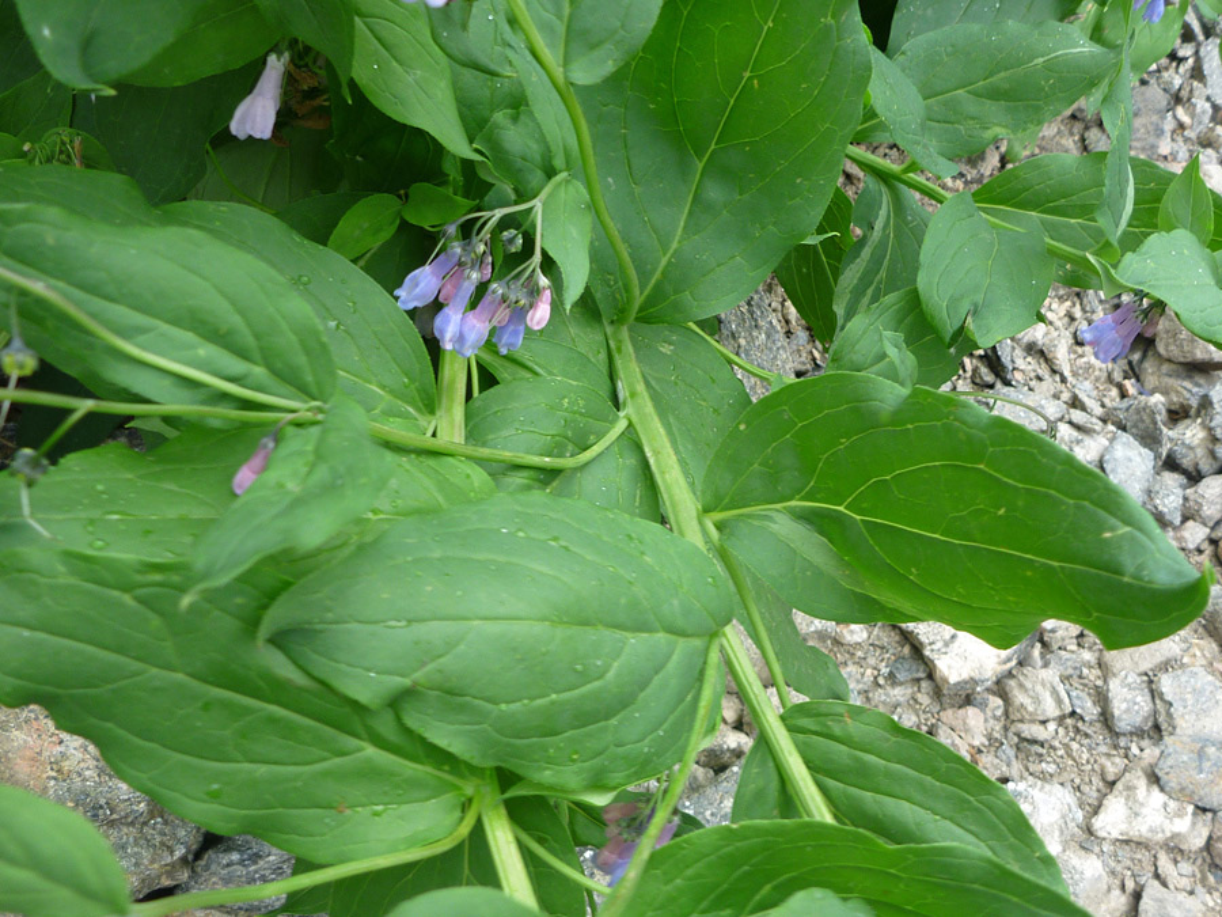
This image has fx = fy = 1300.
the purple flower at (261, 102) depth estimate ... 23 cm
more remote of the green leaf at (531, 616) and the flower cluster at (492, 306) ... the flower cluster
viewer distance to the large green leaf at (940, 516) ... 22 cm
